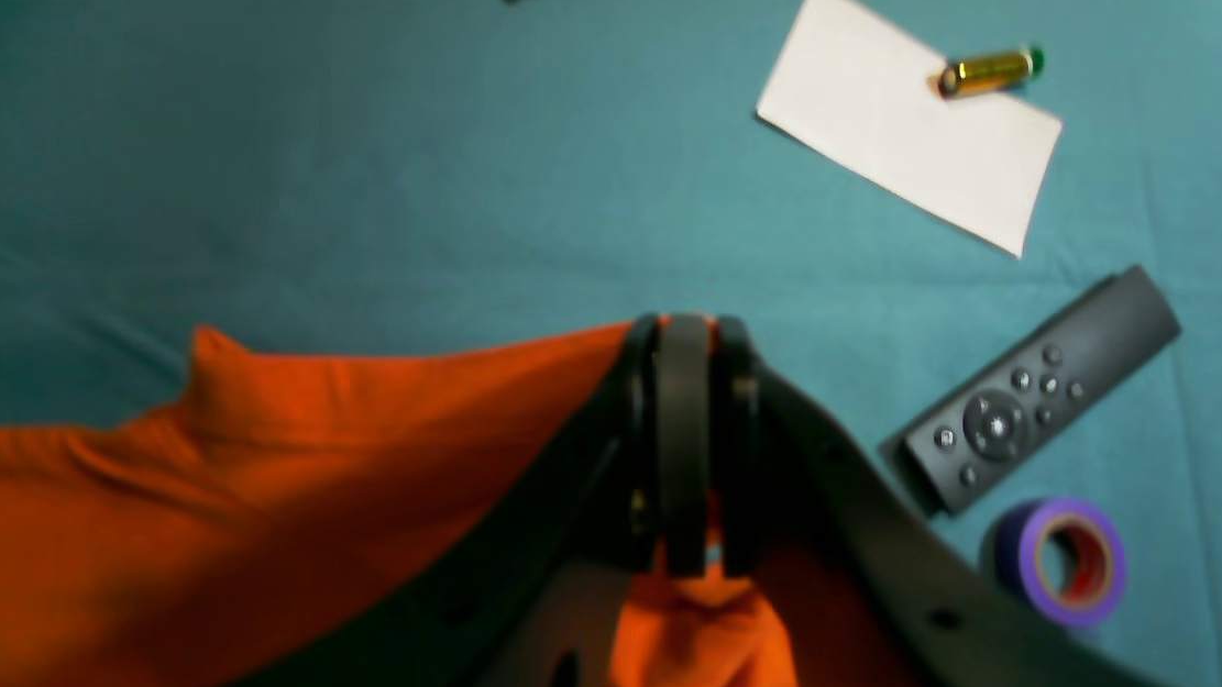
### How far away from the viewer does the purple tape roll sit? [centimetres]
24.8 cm

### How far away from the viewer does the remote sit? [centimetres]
26.3 cm

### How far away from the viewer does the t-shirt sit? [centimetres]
17.1 cm

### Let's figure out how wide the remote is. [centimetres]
4.1 cm

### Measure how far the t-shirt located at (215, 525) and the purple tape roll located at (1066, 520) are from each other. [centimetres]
30.0 cm

